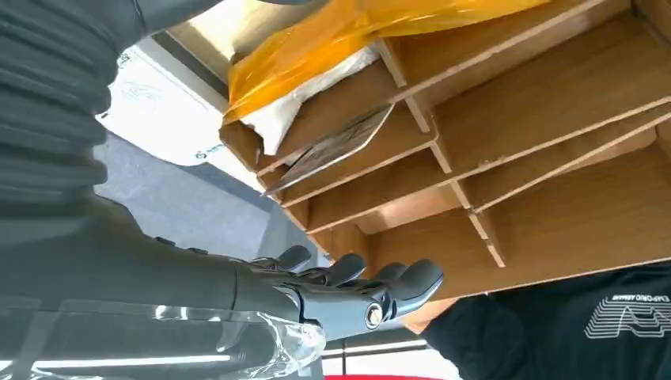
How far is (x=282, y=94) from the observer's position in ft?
0.61

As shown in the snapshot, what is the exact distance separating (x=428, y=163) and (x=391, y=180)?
0.99 inches

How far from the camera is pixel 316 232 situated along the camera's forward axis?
0.24m

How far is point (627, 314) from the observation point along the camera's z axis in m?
0.63

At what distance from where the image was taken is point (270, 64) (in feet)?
0.63

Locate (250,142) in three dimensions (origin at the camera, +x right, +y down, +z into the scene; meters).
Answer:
(-0.054, -0.032, 0.216)

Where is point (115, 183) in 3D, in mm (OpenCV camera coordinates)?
(-1190, -49, 1838)

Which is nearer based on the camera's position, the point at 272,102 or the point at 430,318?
the point at 272,102

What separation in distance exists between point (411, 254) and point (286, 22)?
0.19 m

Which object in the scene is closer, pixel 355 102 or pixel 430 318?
pixel 355 102

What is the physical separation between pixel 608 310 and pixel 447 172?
678mm

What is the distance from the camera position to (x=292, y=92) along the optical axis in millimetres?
189

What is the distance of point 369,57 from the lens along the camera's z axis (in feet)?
0.59

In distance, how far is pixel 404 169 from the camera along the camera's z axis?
0.21 metres

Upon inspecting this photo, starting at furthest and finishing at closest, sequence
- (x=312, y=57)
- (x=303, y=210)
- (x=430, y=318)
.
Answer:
(x=430, y=318), (x=303, y=210), (x=312, y=57)

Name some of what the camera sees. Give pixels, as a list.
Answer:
- box (554, 104)
- thin grey card (332, 146)

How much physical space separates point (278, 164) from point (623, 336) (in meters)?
0.74

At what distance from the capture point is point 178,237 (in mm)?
2423
